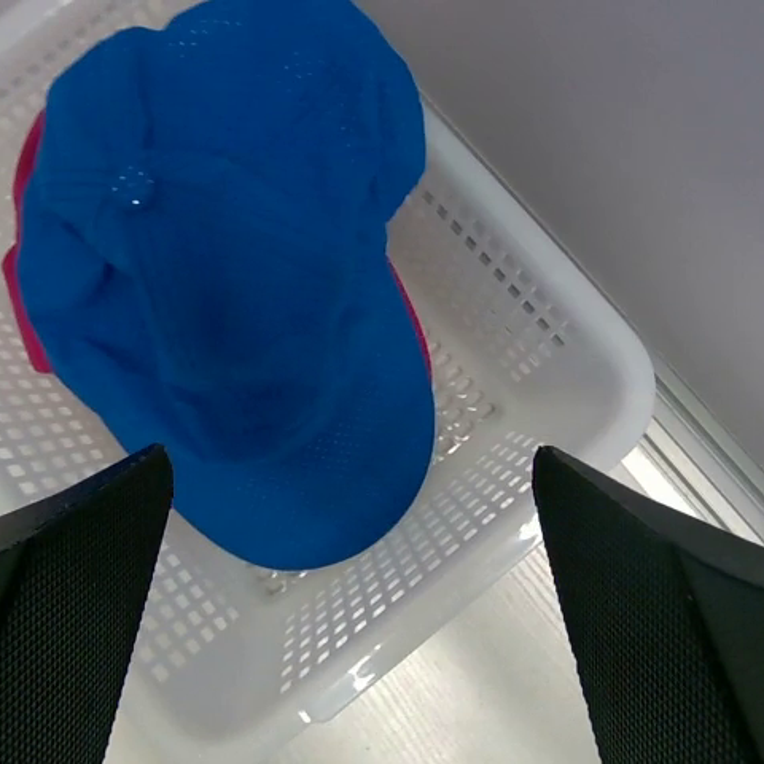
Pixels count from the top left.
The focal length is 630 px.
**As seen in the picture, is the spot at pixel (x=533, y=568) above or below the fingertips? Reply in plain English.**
In the picture, the spot at pixel (x=533, y=568) is below the fingertips.

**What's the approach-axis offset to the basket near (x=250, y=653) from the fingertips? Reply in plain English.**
Ignoring sideways offset, the basket near (x=250, y=653) is ahead of the fingertips along the gripper's axis by 0.4 in.

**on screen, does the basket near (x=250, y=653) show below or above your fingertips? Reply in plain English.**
The basket near (x=250, y=653) appears below the fingertips in the shot.

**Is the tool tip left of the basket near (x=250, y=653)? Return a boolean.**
False

